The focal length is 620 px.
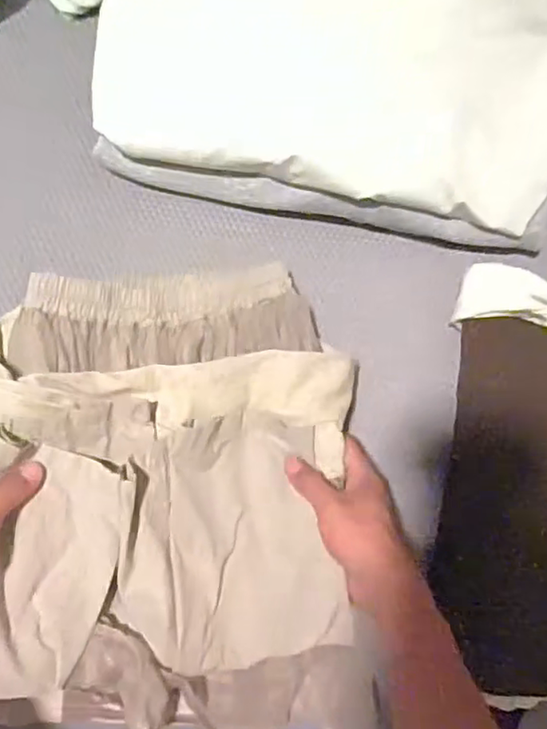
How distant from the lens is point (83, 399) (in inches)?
19.63

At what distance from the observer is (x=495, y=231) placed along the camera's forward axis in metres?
0.592

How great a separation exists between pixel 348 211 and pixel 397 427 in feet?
0.697

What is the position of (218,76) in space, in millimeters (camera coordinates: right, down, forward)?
(-51, -260, 562)

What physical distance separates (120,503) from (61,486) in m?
0.052

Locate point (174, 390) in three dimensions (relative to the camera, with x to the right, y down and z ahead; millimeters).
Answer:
(-87, 23, 531)

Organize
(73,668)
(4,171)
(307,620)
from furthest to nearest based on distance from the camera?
(4,171) → (307,620) → (73,668)

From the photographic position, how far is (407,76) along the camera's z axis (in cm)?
55.8

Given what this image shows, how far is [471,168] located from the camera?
565 millimetres

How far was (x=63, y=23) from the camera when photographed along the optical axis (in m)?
0.580

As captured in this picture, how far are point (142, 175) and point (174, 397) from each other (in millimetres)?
207

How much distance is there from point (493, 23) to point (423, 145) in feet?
0.390

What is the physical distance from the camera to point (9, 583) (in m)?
0.461

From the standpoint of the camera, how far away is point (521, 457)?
59.5cm

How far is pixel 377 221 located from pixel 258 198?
11.4 centimetres

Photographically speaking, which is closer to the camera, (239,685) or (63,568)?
(63,568)

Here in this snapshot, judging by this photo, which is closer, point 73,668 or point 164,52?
point 73,668

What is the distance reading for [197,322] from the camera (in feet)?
1.812

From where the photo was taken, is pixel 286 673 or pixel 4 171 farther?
pixel 4 171

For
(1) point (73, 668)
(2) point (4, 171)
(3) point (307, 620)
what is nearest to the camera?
(1) point (73, 668)

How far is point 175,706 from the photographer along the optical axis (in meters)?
0.550

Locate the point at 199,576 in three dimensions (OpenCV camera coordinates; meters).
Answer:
(-0.063, 0.180, 0.516)

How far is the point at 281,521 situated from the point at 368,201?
294 mm
